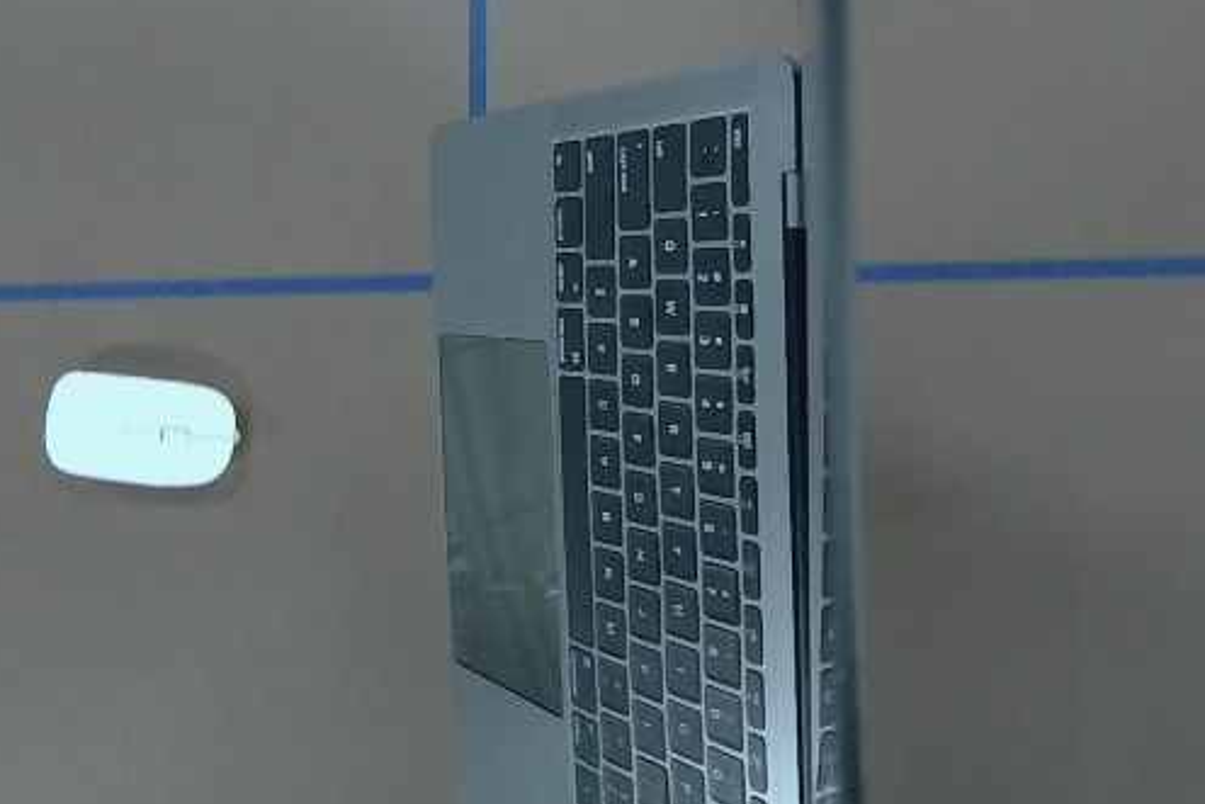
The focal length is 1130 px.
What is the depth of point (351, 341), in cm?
59.9
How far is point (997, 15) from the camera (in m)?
0.577
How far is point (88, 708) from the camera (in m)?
0.617
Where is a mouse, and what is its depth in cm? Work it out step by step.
Position in the image: (129, 431)
Opposite edges: (48, 420), (236, 442)
Apparent size = sqrt((236 - 48)^2 + (442 - 420)^2) = 189 px
True size: about 10.6 cm
Distance from the camera = focal length * true size / apparent size = 1130 * 10.6 / 189 = 63.4 cm
